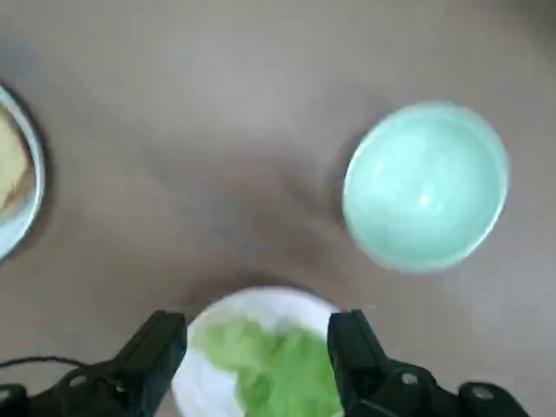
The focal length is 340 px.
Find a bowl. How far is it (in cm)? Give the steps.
Position in the image: (426, 184)
Opposite edges: (355, 152), (495, 222)
Span in pixels = √((495 − 355)² + (222 − 152)²) = 157 px
Real span ≈ 12.9 cm
Distance from the camera = focal length × real span ÷ span in pixels = 340 × 12.9 ÷ 157 = 27.9 cm
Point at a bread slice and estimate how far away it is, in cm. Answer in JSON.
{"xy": [16, 165], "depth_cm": 27.0}
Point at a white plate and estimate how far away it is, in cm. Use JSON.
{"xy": [203, 387], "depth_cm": 33.5}
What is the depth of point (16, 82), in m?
0.28
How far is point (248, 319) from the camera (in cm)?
31.7
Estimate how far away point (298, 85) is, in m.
0.28
